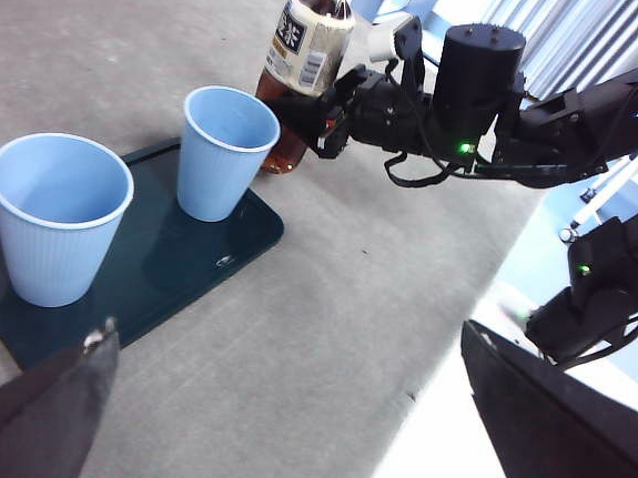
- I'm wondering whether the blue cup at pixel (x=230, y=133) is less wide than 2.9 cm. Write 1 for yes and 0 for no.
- 0
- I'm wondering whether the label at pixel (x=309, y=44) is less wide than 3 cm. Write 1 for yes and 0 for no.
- 0
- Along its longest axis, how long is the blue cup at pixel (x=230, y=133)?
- 12.4 cm
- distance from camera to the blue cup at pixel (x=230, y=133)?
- 48.3 cm
